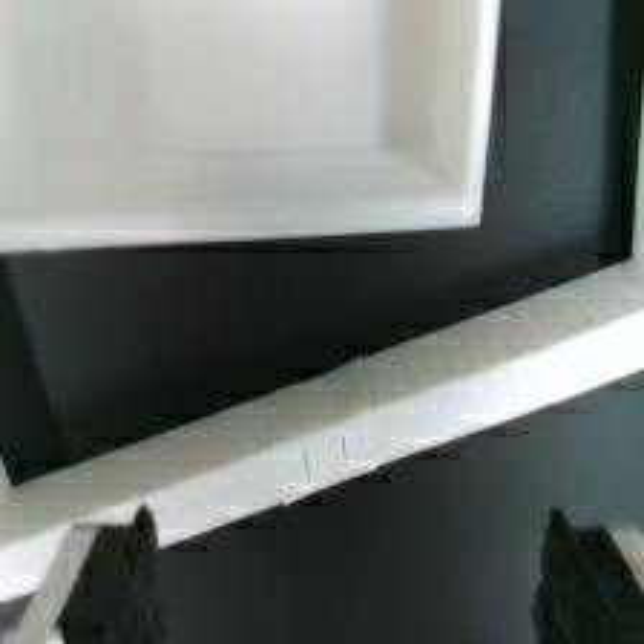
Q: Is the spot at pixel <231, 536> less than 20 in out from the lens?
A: Yes.
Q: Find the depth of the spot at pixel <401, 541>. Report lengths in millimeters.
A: 288 mm.
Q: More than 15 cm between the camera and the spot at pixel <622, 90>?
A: Yes.
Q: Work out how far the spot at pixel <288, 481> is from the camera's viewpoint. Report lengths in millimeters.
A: 235 mm.
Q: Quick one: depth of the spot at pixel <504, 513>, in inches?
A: 11.3 in.
